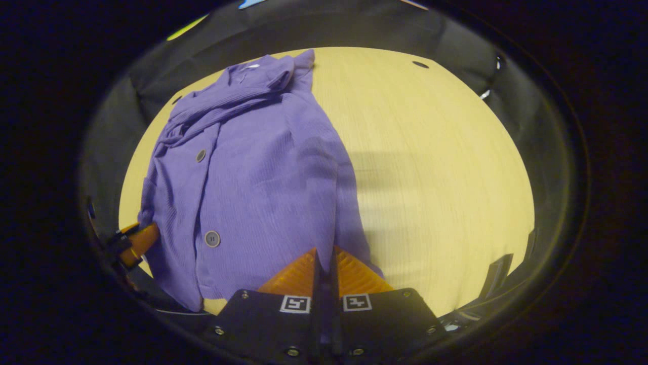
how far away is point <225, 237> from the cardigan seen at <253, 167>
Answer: 9.4 cm
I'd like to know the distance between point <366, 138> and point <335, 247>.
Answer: 14.4 cm
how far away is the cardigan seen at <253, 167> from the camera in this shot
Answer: 16.9 cm
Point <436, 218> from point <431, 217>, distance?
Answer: 0.7 cm
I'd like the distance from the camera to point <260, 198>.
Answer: 15.7 cm
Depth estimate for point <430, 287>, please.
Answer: 11.4 cm
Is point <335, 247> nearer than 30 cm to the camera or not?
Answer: yes
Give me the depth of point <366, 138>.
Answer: 18.7 cm
